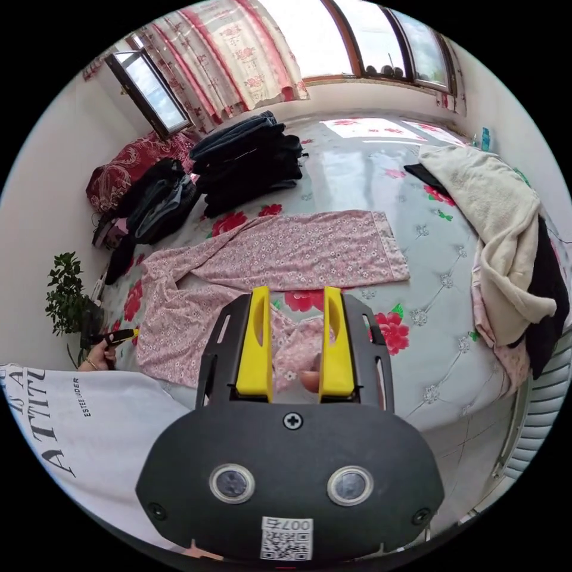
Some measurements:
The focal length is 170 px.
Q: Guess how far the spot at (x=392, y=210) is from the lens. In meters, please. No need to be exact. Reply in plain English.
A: It's roughly 0.36 m from the lens.
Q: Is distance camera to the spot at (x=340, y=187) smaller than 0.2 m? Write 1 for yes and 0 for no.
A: 0
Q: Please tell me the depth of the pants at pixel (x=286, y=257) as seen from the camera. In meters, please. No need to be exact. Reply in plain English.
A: The camera is 0.39 m from the pants at pixel (x=286, y=257).
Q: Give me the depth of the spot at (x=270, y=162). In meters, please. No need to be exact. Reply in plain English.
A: Roughly 0.44 m.
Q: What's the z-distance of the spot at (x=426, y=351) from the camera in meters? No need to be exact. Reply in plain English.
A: Looks like 0.22 m.
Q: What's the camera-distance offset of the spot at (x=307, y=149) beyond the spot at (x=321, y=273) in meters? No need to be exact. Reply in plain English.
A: The spot at (x=307, y=149) is 0.32 m farther back.
